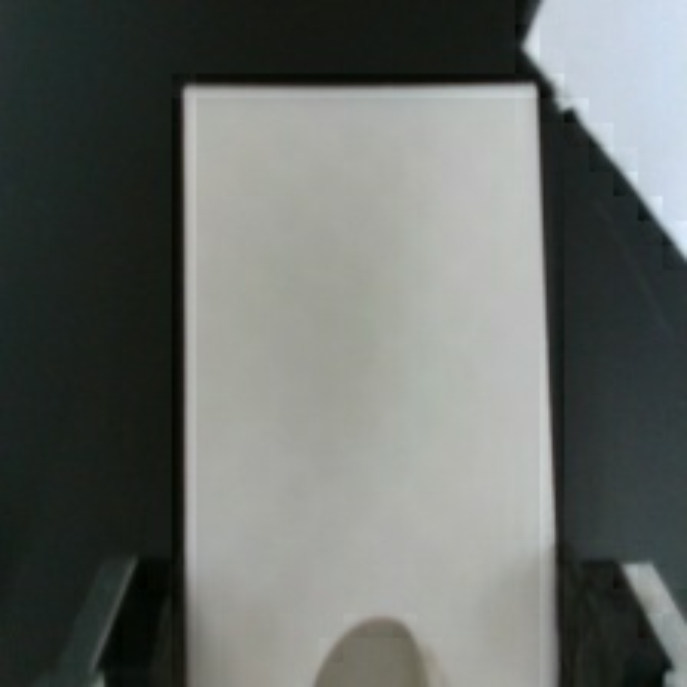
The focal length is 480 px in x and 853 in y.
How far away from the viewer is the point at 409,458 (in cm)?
10.4

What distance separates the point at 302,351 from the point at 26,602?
6.5cm

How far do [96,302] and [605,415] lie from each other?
118 millimetres

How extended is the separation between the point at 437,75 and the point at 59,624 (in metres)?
0.11

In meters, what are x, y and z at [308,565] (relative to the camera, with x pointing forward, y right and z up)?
(0.103, -0.009, -0.027)

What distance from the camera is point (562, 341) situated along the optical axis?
11.6cm

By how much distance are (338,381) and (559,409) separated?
0.05m

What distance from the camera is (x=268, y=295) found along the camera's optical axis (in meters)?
0.10

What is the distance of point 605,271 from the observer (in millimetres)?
118

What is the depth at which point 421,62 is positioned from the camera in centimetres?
11.8

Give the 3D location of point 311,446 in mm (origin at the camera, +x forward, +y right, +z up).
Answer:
(103, -8, -13)

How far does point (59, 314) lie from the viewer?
107 mm

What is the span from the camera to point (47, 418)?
105 millimetres

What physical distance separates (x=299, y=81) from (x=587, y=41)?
0.07m

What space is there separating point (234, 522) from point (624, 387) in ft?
0.30

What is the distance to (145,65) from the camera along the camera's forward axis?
0.11 meters

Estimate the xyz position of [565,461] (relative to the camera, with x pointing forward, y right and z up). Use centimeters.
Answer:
(11.4, 5.1, -1.6)

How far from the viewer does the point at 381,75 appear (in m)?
0.12
